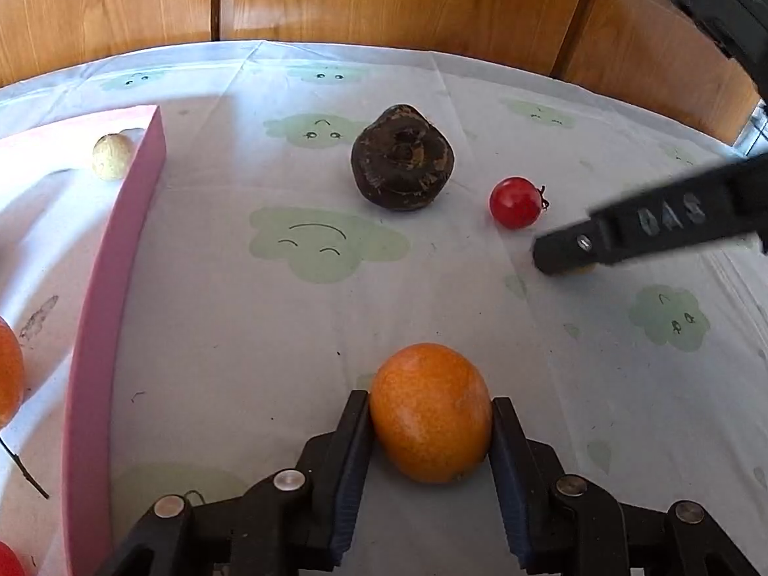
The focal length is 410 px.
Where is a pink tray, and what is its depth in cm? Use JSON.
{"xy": [102, 315], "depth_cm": 9.6}
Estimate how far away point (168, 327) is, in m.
0.120
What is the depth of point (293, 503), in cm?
7.0
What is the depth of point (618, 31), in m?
0.363
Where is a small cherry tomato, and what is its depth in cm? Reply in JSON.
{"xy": [517, 201], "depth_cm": 18.5}
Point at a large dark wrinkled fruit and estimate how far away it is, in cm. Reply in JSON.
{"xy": [402, 167], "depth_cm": 17.4}
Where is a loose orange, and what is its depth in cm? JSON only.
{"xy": [432, 412], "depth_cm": 9.8}
